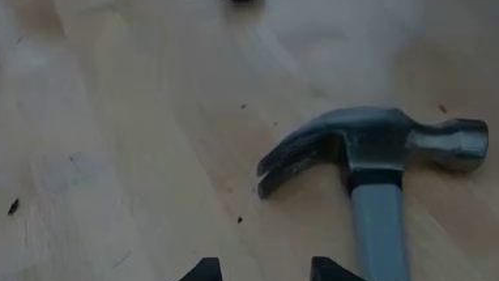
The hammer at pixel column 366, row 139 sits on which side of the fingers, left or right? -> Right
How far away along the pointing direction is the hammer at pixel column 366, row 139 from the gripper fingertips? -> Roughly 0.102 metres
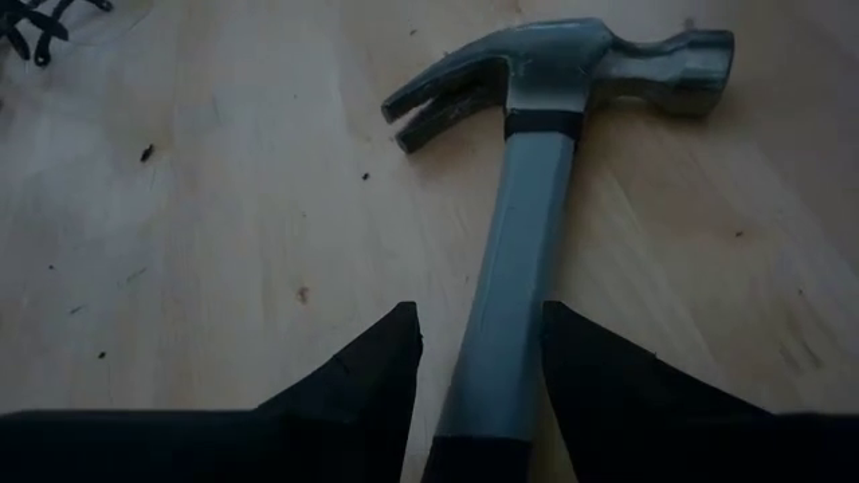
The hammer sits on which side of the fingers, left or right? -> Right
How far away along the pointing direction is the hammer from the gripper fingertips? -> Roughly 0.056 metres
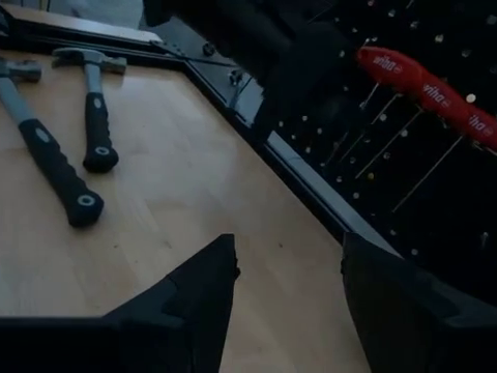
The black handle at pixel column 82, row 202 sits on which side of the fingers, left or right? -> Left
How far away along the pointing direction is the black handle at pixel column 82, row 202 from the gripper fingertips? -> Roughly 0.176 metres
